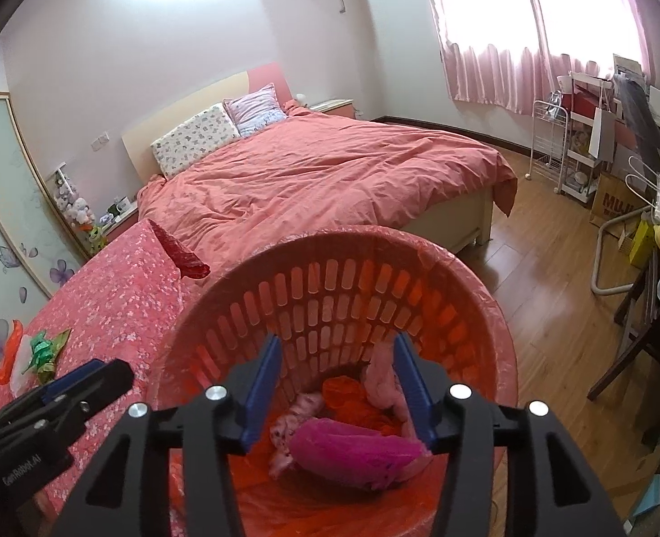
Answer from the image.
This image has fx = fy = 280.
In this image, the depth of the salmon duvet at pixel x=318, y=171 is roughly 994 mm.
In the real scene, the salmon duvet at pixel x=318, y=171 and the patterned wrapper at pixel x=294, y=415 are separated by 870 mm, point to point.
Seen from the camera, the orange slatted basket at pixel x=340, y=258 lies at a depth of 268 mm.
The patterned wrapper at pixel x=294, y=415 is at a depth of 321 mm.
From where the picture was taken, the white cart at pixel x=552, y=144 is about 1323 mm away.
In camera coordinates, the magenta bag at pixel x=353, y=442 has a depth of 218 mm.
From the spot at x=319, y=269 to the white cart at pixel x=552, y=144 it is 2073 mm.
